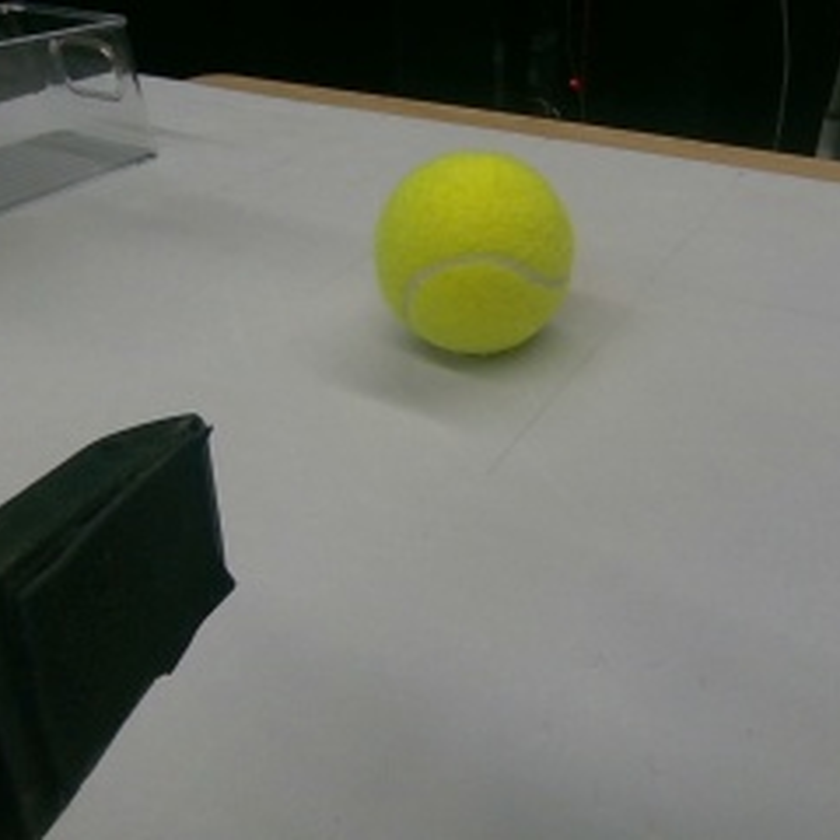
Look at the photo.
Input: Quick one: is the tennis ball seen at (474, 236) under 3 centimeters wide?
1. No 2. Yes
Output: 1
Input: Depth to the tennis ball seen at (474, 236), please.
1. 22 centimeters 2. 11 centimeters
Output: 1
